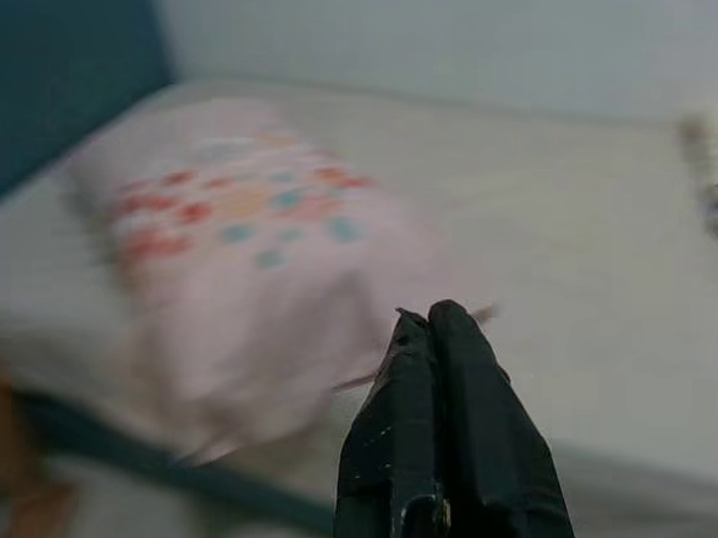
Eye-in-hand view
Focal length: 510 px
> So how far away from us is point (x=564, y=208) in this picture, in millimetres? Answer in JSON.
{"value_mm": 844}
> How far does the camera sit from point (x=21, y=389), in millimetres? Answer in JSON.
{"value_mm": 833}
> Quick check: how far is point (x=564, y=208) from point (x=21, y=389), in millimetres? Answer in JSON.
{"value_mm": 938}
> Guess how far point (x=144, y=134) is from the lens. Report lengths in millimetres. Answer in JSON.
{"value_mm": 799}
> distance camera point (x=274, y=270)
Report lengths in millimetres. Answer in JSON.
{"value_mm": 518}
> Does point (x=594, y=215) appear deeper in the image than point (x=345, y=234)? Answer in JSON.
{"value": true}
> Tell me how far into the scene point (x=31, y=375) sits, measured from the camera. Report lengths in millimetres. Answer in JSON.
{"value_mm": 816}
